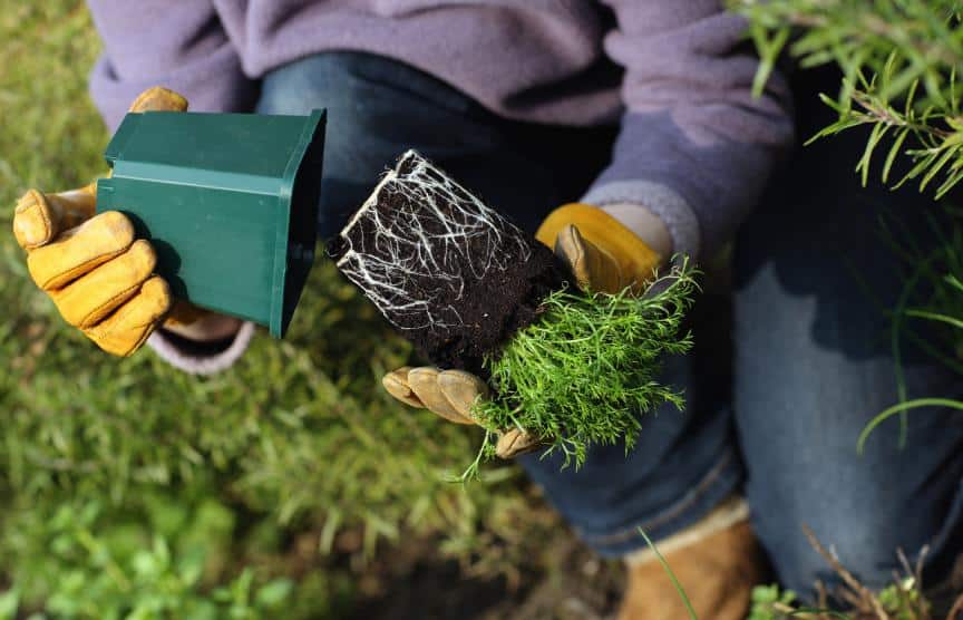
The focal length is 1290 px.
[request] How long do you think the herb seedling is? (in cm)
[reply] about 20.0 cm
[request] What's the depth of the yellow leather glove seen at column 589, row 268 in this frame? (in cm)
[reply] about 70.0 cm
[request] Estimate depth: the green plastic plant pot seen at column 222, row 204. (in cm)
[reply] about 70.1 cm
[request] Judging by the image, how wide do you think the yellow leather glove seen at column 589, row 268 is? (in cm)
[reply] about 11.5 cm
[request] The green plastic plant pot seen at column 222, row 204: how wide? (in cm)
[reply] about 12.5 cm
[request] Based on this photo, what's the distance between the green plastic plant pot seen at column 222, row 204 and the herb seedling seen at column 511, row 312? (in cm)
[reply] about 16.8 cm
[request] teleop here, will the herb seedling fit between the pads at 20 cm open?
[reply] yes
